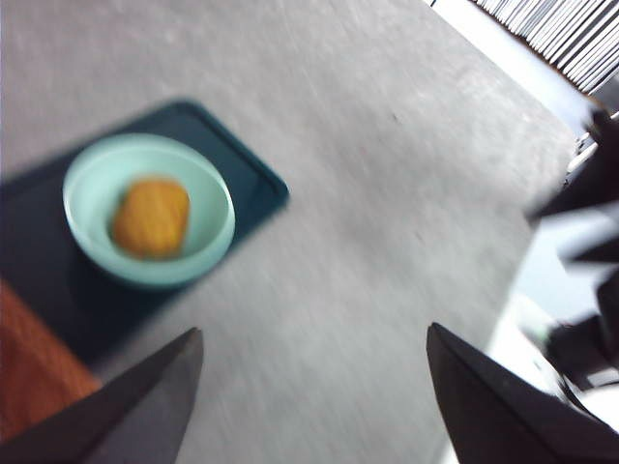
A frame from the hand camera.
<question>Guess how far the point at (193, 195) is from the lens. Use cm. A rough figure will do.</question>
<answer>40 cm</answer>
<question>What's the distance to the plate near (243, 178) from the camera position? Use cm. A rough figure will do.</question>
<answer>46 cm</answer>
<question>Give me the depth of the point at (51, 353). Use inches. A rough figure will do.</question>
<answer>10 in</answer>
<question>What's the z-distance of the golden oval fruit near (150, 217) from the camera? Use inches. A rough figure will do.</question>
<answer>14 in</answer>
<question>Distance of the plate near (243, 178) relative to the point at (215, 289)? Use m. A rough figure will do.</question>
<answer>0.13 m</answer>
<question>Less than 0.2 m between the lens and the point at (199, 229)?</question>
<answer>no</answer>
